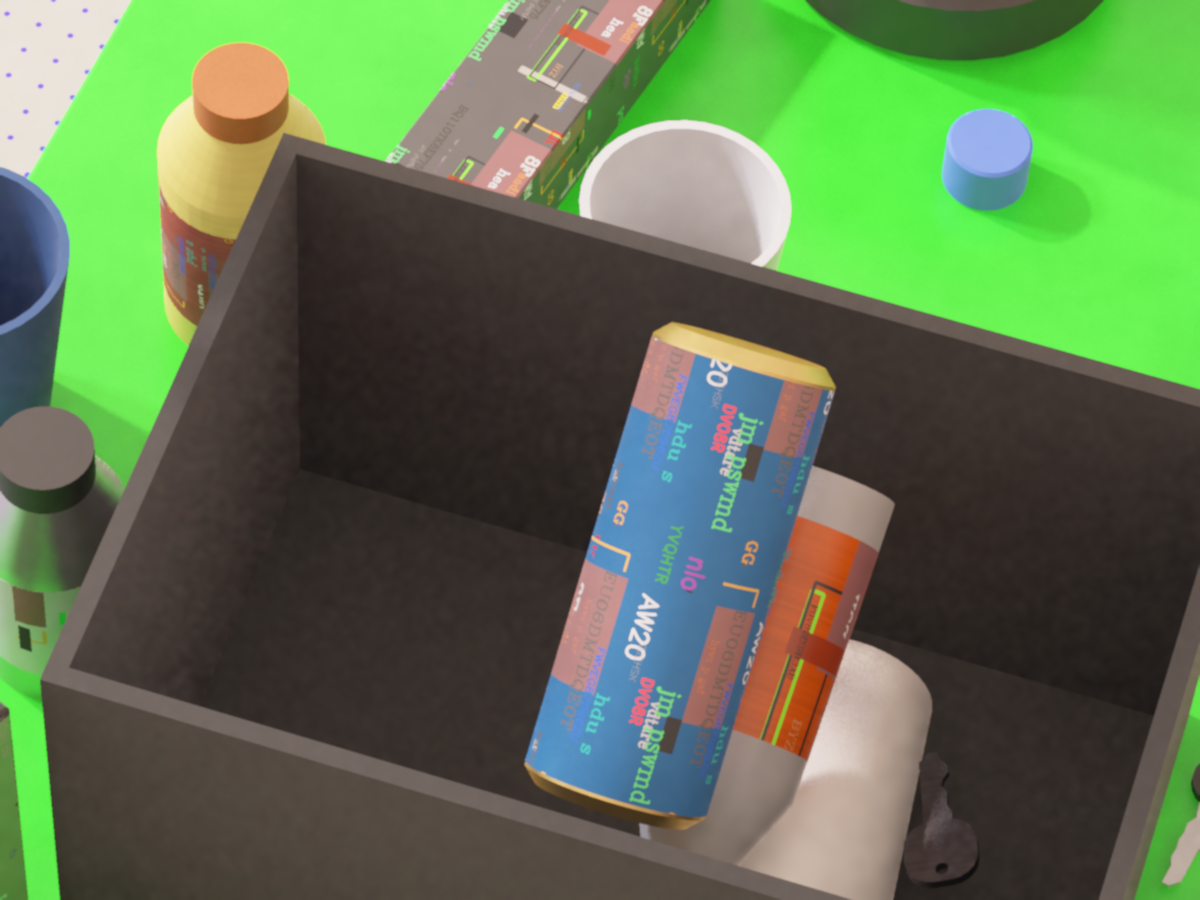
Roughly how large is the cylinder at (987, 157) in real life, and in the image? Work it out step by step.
Real size: about 3.4 cm
Edges: (978, 209), (996, 110)
Apparent size = sqrt((996 - 978)^2 + (209 - 110)^2) = 101 px
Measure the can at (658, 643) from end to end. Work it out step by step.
Real size: about 13.6 cm
Edges: (608, 814), (749, 342)
Apparent size = sqrt((749 - 608)^2 + (814 - 342)^2) = 493 px
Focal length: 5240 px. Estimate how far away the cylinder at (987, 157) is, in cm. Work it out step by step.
Distance from the camera = focal length * real size / apparent size = 5240 * 3.4 / 101 = 176.4 cm
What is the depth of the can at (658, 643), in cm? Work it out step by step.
Distance from the camera = focal length * real size / apparent size = 5240 * 13.6 / 493 = 144.6 cm
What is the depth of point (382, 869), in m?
1.46
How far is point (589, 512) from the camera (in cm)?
164.8
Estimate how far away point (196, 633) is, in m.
1.59
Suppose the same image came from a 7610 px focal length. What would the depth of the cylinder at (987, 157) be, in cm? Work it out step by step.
Distance from the camera = focal length * real size / apparent size = 7610 * 3.4 / 101 = 256.2 cm
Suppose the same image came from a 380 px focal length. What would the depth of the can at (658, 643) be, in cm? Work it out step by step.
Distance from the camera = focal length * real size / apparent size = 380 * 13.6 / 493 = 10.5 cm
